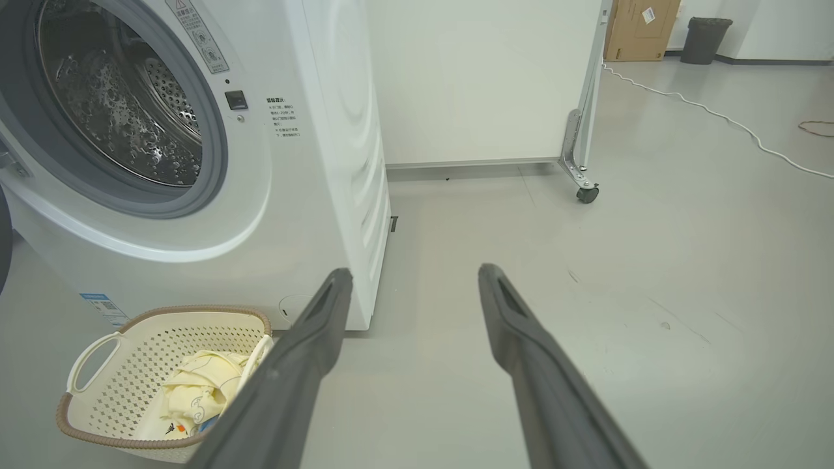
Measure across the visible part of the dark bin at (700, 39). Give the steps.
Physical span ~ 23.8 cm
Opposite edges: (687, 36), (719, 44)
Apparent span = sqrt((719 - 687)**2 + (44 - 36)**2) = 33 px
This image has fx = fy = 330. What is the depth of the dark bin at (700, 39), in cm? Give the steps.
Depth = focal length * physical span / apparent span = 330 * 23.8 / 33 = 238.0 cm
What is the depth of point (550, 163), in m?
1.15
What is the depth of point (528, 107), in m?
0.96
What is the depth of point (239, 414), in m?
0.06
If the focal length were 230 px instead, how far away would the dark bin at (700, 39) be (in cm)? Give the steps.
Depth = focal length * physical span / apparent span = 230 * 23.8 / 33 = 165.9 cm
